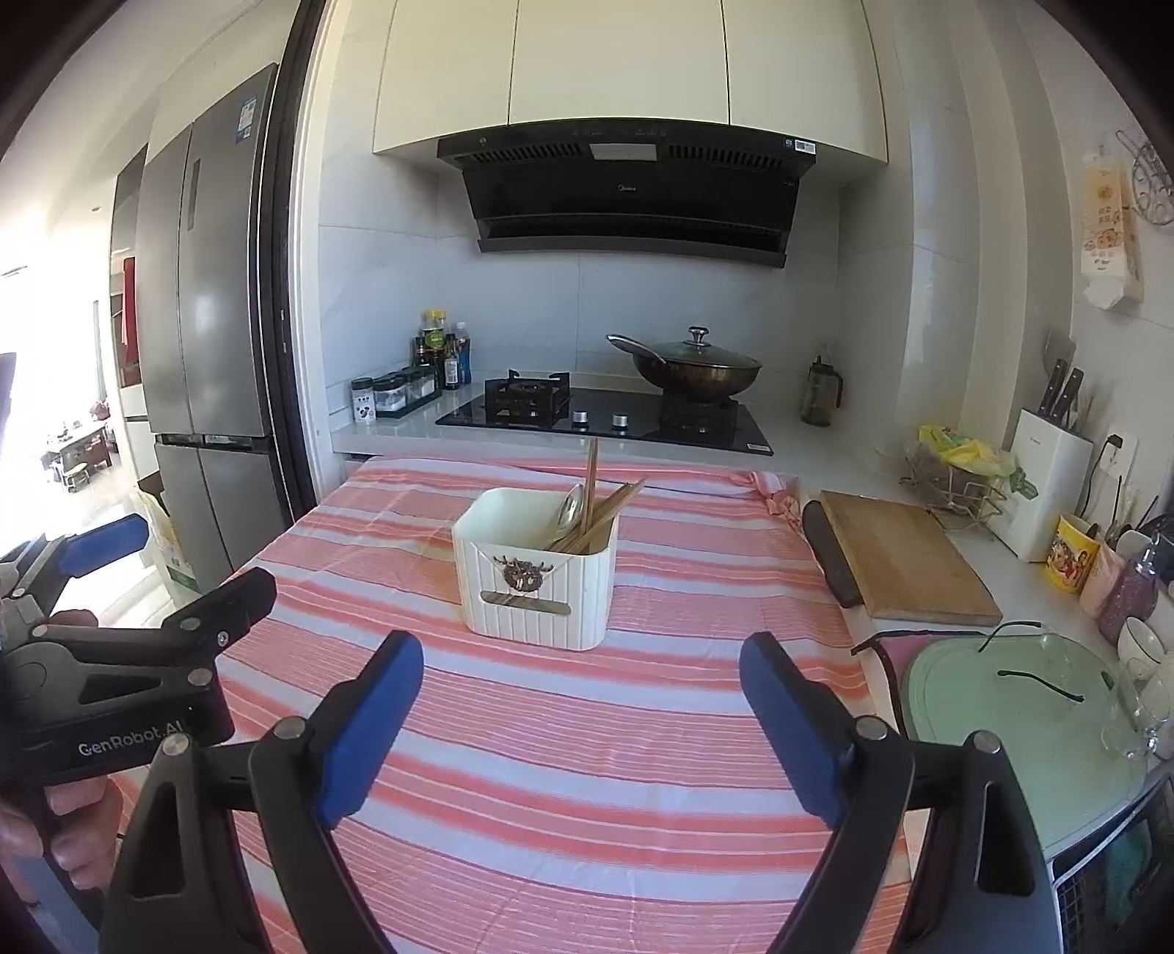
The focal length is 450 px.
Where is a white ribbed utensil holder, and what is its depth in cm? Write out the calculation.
Pixel: (560, 594)
Endpoints: (455, 562), (614, 573)
Size in the image = √((614 - 455)² + (573 - 562)²) = 159 px
Real size ≈ 16.0 cm
Depth = focal length · real size / size in the image = 450 · 16.0 / 159 = 45.3 cm
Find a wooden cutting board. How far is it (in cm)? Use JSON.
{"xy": [907, 568], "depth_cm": 46.9}
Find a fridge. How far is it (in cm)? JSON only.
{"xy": [213, 405], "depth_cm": 93.7}
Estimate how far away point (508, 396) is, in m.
1.088
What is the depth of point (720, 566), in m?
0.612
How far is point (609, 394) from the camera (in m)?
1.268
